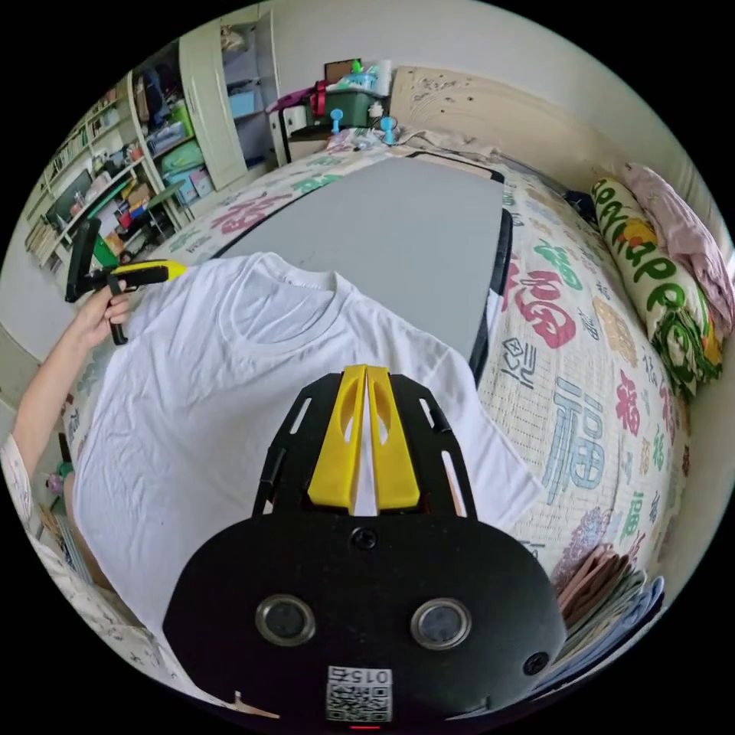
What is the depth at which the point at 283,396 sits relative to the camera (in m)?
0.231

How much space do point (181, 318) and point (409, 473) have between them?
421 millimetres

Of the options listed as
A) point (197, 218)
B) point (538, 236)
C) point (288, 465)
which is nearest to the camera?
point (288, 465)

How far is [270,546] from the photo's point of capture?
0.133ft

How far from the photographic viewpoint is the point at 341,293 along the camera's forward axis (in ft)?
0.885

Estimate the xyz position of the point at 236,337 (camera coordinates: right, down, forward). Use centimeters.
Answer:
(-17.8, -4.9, 26.4)

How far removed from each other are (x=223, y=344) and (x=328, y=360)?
15.8cm

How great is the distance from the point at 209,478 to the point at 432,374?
0.292 meters

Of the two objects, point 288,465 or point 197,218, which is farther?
point 197,218

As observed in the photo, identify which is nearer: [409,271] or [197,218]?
[409,271]

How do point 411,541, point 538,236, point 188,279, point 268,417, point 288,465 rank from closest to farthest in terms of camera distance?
1. point 411,541
2. point 288,465
3. point 268,417
4. point 188,279
5. point 538,236

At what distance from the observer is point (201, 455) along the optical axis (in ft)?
0.668

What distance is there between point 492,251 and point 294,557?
498 mm

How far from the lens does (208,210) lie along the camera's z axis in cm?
54.6

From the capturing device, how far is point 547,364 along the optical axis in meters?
0.263

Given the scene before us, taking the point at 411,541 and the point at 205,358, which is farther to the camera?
the point at 205,358

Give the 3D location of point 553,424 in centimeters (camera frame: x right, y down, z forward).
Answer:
(26.6, 7.3, 22.8)

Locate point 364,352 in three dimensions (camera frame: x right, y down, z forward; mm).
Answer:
(-2, -23, 249)

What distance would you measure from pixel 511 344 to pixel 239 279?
0.443m

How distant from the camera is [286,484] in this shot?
6.1 cm

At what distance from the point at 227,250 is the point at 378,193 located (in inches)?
15.85

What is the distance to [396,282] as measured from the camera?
299mm

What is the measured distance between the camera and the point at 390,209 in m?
0.403
